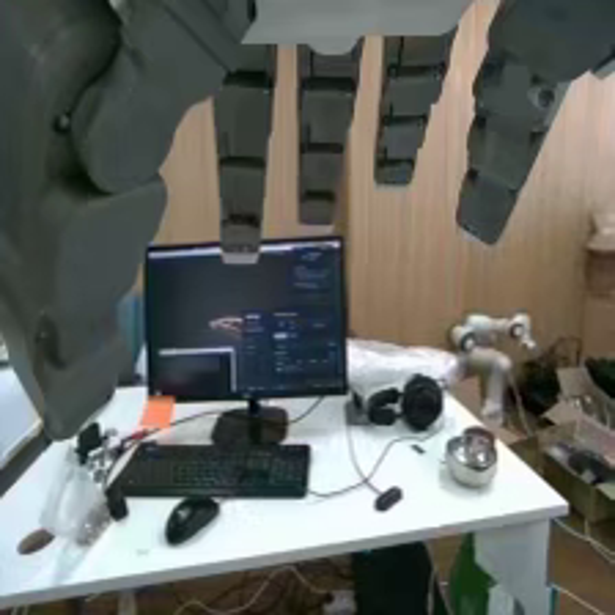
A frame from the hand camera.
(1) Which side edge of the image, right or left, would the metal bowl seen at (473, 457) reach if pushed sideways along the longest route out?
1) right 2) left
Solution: 2
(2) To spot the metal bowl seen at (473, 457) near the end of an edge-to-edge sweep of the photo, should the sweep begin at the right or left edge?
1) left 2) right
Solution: 1
